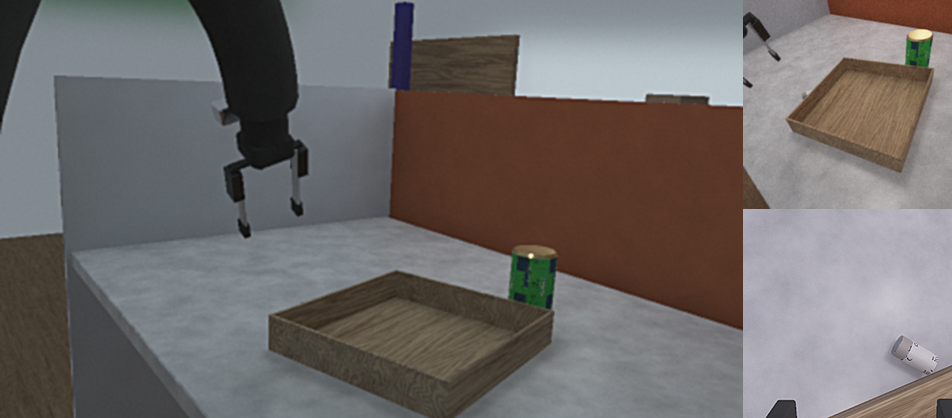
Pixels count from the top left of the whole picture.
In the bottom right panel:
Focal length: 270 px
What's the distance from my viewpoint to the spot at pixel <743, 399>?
About 283 mm.
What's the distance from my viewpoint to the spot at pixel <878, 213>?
About 368 mm.
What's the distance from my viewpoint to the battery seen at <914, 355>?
About 298 mm.
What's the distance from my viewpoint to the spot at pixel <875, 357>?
About 316 mm.
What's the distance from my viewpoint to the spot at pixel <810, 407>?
About 291 mm.
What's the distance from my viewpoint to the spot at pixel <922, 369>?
About 302 mm.
